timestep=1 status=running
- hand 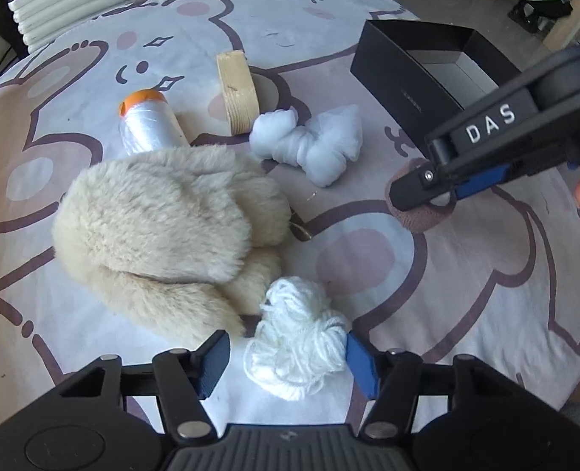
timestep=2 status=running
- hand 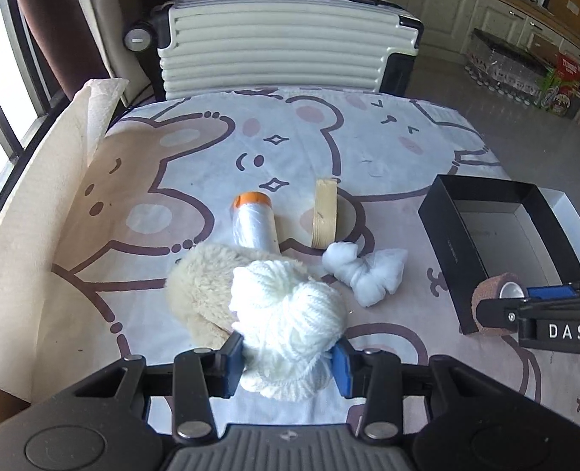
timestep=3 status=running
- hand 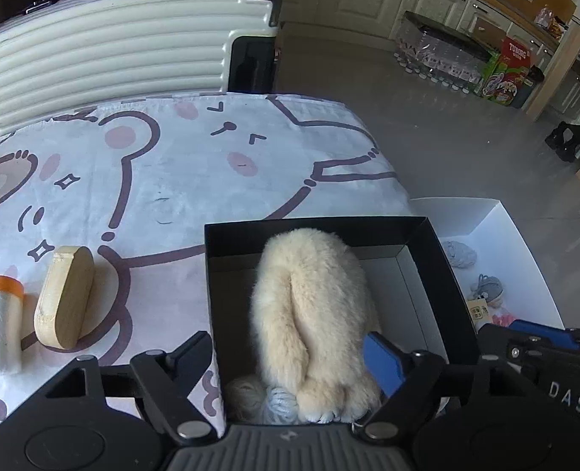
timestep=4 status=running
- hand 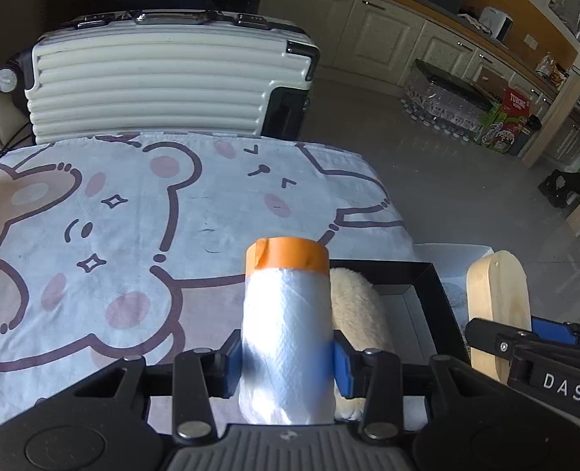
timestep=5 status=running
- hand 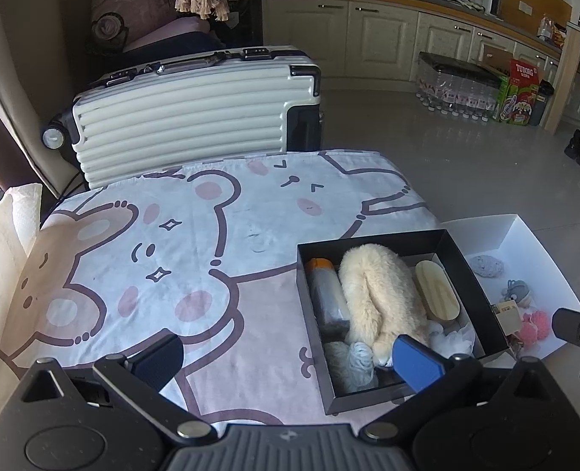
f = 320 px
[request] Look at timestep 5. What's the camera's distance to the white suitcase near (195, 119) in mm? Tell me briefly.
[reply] Looks like 530 mm.
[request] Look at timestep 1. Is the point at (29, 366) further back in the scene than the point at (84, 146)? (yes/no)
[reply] no
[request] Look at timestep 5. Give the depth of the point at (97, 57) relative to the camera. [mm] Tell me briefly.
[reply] The point at (97, 57) sits about 598 mm away.
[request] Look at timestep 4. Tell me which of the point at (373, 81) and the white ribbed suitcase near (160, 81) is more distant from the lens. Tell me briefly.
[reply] The point at (373, 81) is farther.
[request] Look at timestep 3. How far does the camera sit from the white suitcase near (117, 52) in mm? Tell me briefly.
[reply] 345 mm from the camera.
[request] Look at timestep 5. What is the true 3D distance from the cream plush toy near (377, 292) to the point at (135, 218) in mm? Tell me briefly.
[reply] They're about 409 mm apart.
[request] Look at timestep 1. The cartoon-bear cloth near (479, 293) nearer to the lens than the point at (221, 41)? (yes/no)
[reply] yes
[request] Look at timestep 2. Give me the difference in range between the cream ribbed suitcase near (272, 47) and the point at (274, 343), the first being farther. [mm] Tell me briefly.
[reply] Just about 370 mm.
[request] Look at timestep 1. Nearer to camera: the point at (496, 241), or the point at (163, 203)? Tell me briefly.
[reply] The point at (163, 203), it seems.
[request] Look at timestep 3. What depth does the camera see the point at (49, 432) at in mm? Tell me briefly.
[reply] I'd say 44 mm.
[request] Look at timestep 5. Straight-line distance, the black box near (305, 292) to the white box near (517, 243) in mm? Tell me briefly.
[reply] approx 584 mm
